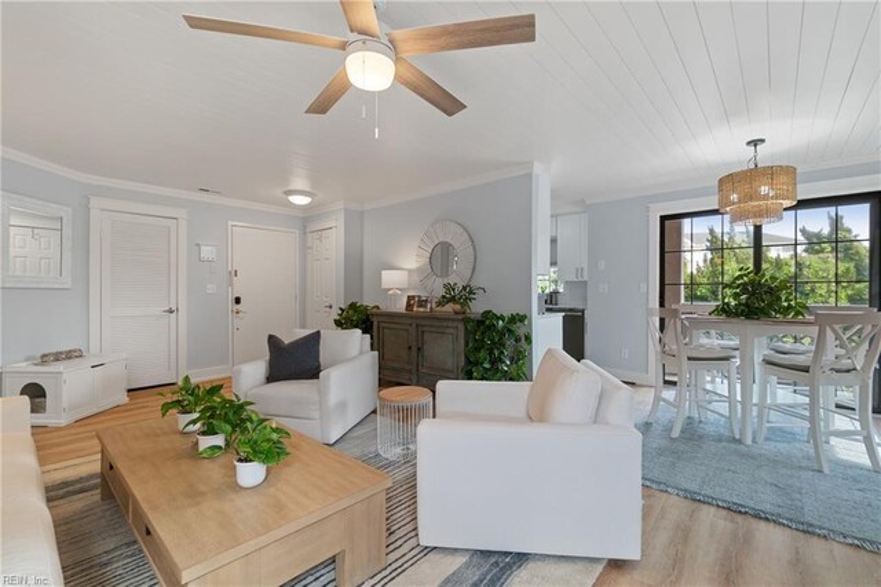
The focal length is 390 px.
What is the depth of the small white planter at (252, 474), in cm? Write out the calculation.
Edges: (235, 474), (267, 474)
Actual size ≈ 11.9 cm
Size in pixels = 267 - 235 = 32 px
Distance = focal length · actual size / size in pixels = 390 · 11.9 / 32 = 145.0 cm
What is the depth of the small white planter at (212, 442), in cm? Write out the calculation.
Edges: (197, 443), (225, 442)
Actual size ≈ 12.5 cm
Size in pixels = √((225 - 197)² + (443 - 442)²) = 28 px
Distance = focal length · actual size / size in pixels = 390 · 12.5 / 28 = 174.1 cm
